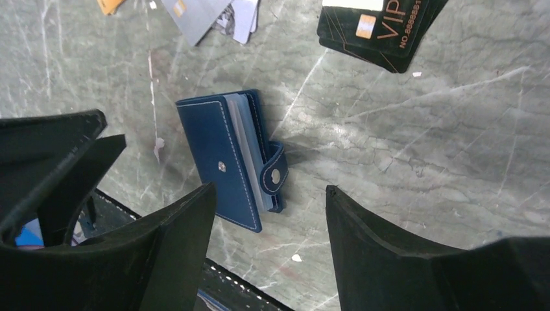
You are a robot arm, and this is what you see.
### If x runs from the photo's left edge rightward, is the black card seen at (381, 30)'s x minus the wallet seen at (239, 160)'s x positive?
yes

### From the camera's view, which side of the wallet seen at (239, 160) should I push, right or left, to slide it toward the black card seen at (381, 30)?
left

